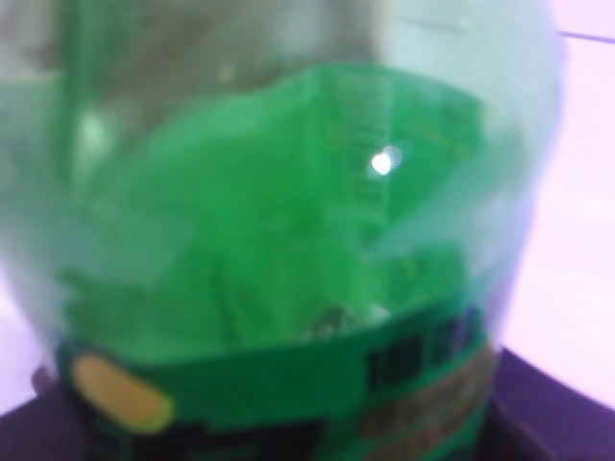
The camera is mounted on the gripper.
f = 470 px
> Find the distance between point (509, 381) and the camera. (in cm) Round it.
Somewhere near 7 centimetres.
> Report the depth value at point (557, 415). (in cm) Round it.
Roughly 6 centimetres from the viewpoint.
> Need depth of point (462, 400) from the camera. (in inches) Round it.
Roughly 3 inches from the viewpoint.
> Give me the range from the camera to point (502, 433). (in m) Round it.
I'd estimate 0.06 metres.
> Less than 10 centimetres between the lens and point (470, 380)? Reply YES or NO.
YES
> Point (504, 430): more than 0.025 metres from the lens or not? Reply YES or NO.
YES
